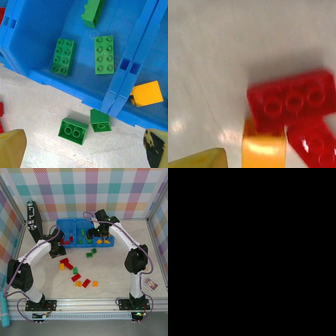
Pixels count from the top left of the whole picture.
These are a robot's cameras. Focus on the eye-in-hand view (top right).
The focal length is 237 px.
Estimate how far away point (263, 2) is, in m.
0.175
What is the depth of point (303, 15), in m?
0.180
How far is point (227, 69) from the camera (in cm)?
18.5
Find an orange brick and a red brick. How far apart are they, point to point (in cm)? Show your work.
Orange brick: pixel (263, 159), depth ≈ 17.0 cm
Red brick: pixel (294, 100), depth ≈ 17.5 cm
Gap across the image ≈ 4.8 cm
Depth gap = 17.5 - 17.0 = 0.5 cm
Distance = √(gap across the image² + depth gap²) = √(4.8² + 0.5²) = 4.8 cm
